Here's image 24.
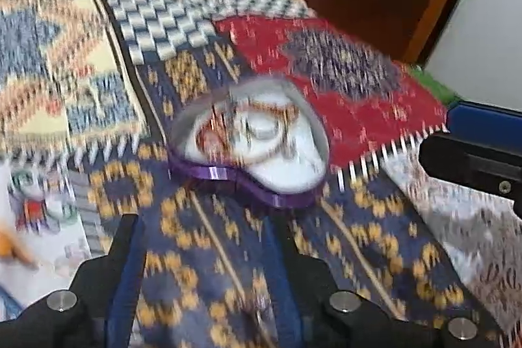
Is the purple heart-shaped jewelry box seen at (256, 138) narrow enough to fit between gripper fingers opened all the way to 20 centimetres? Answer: yep
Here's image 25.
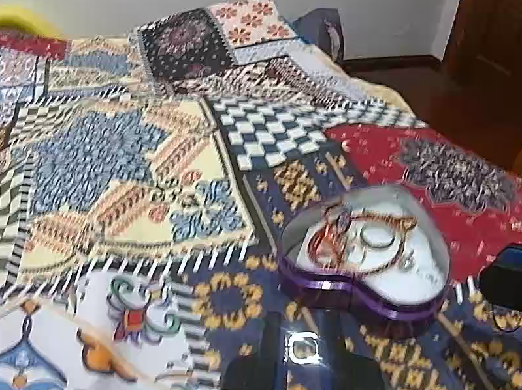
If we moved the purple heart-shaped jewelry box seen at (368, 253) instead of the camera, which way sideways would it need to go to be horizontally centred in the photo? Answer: left
